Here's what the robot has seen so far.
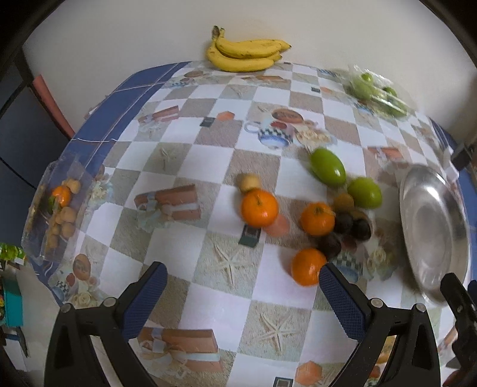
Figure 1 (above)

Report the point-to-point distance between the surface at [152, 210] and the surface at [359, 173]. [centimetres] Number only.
29.3
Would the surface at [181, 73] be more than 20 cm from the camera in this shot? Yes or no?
Yes
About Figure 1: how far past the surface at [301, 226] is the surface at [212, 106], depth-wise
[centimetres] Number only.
9.6
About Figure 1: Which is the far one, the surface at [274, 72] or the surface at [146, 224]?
surface at [274, 72]
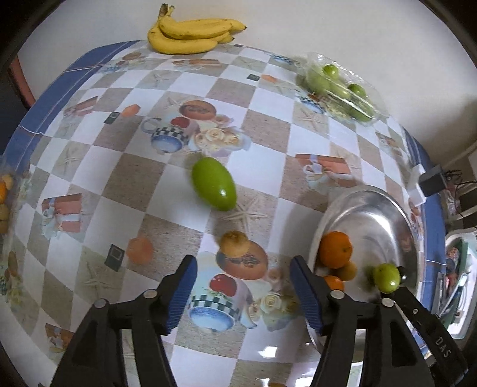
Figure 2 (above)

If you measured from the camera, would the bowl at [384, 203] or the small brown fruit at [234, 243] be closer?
small brown fruit
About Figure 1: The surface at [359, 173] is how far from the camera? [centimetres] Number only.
22.5
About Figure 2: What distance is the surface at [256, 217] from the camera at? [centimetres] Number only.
19.3
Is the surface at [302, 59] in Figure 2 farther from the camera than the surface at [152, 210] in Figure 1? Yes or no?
Yes
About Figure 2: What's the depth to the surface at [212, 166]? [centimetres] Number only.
16.6
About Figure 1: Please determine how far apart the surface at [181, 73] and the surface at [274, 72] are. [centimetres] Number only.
25.1
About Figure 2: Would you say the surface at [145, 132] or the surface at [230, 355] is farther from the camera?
surface at [145, 132]
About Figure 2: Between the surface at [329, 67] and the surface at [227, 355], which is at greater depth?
surface at [329, 67]
